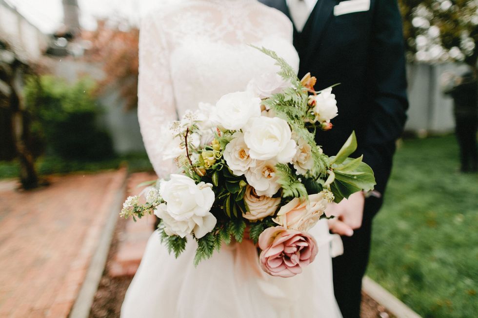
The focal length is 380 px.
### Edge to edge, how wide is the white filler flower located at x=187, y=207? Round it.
Just about 10 cm.

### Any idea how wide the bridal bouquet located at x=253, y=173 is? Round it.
33 cm, roughly.

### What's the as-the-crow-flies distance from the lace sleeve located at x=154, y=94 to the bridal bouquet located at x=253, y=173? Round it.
Somewhere around 33 cm.

